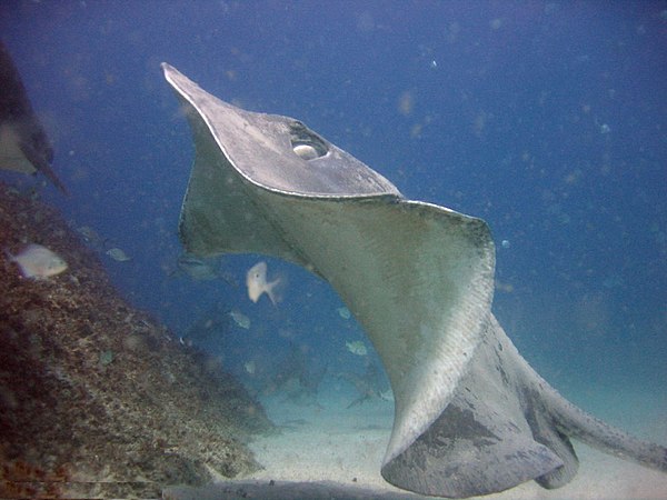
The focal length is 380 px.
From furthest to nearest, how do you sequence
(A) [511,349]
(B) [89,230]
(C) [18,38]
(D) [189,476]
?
(C) [18,38] → (B) [89,230] → (A) [511,349] → (D) [189,476]

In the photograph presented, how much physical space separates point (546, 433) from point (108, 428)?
3.57 metres

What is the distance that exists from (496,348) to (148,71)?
58.3m

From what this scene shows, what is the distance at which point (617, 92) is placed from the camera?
2096 inches

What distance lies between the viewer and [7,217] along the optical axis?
5293 mm

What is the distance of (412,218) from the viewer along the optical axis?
75.2 inches

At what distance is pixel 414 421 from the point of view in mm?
1707

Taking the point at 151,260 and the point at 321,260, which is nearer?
the point at 321,260

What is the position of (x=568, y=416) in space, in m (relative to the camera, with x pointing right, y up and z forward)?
(2.11, -1.49, 3.40)

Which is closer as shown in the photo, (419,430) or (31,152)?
(419,430)

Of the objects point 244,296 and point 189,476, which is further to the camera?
point 244,296

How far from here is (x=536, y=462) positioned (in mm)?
2074

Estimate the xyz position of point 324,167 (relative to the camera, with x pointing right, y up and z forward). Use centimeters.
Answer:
(-8, 67, 307)

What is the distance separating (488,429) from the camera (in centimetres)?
233

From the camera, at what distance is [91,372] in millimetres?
3443

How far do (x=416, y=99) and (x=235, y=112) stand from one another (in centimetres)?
6282

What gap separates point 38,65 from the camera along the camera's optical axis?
4259 centimetres

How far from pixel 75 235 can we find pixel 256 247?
20.8 ft

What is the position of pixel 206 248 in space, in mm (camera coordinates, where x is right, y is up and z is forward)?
(-1268, 17, 3781)

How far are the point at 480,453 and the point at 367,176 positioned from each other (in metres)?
2.27

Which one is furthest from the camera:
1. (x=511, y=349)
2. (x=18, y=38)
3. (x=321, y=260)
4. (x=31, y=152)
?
(x=18, y=38)

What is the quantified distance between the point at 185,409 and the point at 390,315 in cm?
365

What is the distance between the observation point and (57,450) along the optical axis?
8.69ft
